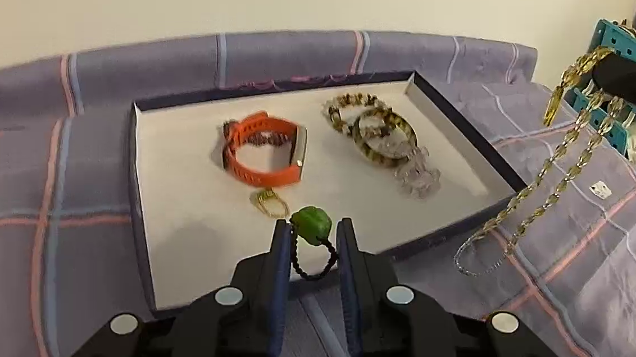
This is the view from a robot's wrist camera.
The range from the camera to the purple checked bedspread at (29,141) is 0.24m.
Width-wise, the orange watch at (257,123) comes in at 0.06m.
